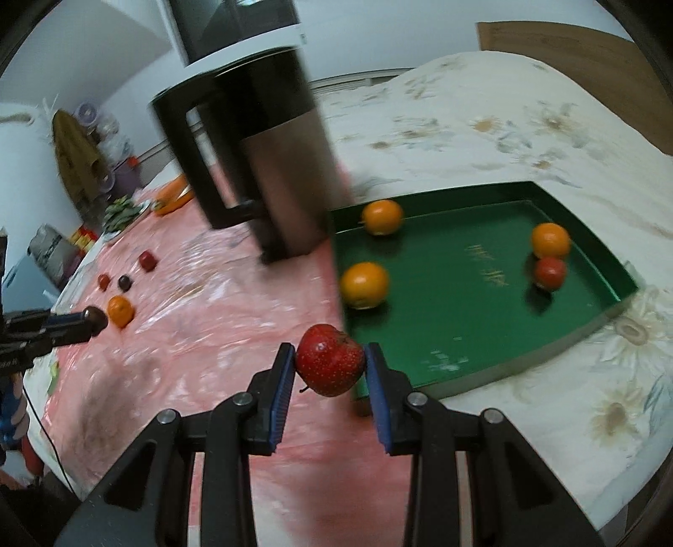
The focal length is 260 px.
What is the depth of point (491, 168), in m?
0.332
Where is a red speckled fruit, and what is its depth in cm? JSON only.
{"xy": [330, 359], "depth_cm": 10.3}
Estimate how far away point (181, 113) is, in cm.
14.3
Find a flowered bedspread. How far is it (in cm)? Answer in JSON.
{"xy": [504, 139], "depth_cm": 39.3}
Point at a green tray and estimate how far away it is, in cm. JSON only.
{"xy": [471, 312], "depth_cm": 18.9}
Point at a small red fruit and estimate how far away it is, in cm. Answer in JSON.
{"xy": [550, 272], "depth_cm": 16.1}
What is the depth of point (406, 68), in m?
1.382
